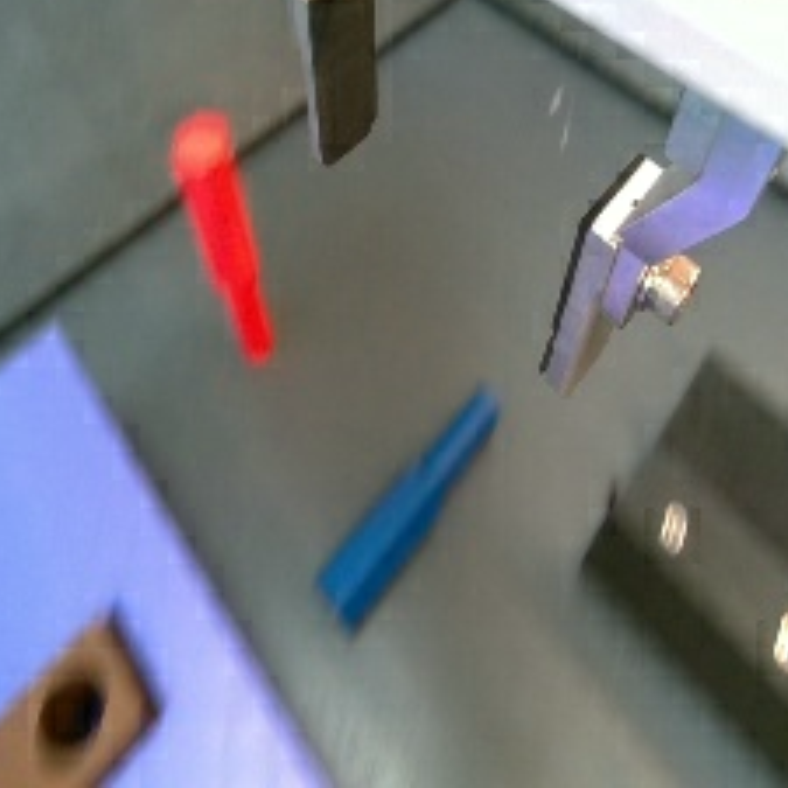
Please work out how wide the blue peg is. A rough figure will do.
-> 2 cm
